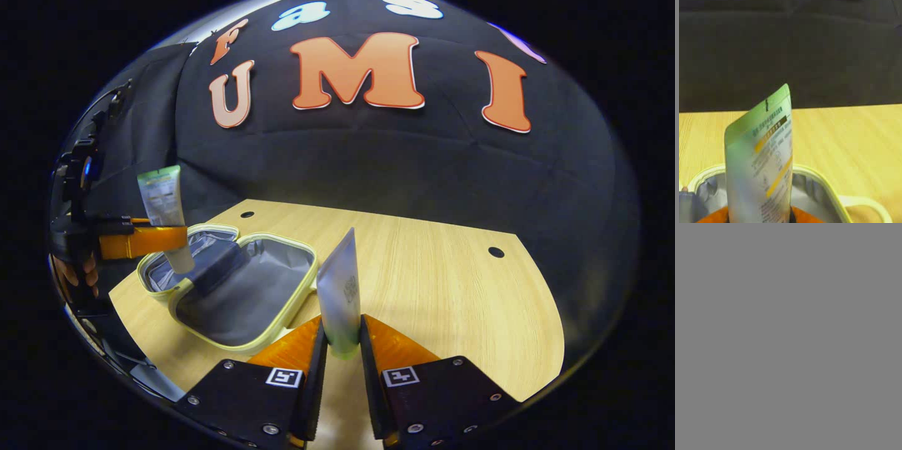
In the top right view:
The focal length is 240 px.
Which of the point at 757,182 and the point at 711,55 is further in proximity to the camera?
the point at 711,55

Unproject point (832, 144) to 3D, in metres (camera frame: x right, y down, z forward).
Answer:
(0.103, 0.092, 0.559)

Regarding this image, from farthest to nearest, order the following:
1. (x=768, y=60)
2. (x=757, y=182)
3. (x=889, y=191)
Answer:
(x=768, y=60), (x=889, y=191), (x=757, y=182)

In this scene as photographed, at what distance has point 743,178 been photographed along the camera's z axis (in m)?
0.09

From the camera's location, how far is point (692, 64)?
529 mm

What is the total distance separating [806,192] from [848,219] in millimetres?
108

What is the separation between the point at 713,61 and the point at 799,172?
0.36 meters

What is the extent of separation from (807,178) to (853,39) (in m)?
0.42

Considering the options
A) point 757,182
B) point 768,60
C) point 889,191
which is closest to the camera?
point 757,182

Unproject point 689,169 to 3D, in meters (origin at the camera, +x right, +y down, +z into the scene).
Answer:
(-0.199, 0.135, 0.428)

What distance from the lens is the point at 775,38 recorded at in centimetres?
53.5

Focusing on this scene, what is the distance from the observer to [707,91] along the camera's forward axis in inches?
23.11

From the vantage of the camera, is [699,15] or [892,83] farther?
[892,83]

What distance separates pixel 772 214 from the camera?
99 millimetres

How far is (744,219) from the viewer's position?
0.10m

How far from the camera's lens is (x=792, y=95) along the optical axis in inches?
25.64

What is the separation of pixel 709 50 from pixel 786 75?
0.21 meters

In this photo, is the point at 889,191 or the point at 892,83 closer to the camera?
the point at 889,191

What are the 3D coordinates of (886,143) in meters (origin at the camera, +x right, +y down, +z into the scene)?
(0.252, 0.094, 0.571)

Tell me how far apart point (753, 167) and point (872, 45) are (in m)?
0.61

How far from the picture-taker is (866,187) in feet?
1.41

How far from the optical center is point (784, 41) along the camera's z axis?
54.6cm

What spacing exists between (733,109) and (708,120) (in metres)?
0.08
